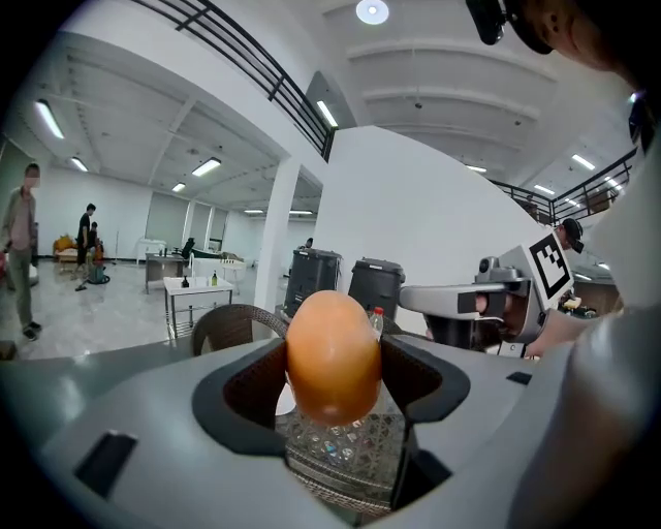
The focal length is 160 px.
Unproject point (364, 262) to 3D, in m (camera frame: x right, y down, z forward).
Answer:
(0.344, -0.002, 1.611)

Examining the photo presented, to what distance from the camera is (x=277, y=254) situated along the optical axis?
6.769ft

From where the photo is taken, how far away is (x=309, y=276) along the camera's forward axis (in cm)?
186.8

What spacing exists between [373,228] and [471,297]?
7.717 feet

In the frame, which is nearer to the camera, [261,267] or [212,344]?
[212,344]

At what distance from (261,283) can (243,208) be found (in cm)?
446.2

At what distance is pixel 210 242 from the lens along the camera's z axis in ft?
16.580

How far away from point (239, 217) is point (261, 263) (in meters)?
4.743

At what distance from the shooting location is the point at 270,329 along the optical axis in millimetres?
877

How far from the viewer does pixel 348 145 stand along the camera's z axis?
252.2cm

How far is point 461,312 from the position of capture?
103 mm

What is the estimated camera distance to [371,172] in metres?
2.342

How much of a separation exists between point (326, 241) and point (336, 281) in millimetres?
882

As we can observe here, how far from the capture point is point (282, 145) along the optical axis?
1.681m

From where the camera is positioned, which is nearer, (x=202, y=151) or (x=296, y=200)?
(x=202, y=151)

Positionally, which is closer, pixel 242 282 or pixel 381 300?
pixel 381 300

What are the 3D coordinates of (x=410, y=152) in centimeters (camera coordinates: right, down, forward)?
(129.1, -180.8, 206.6)

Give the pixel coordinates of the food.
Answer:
(333, 356)
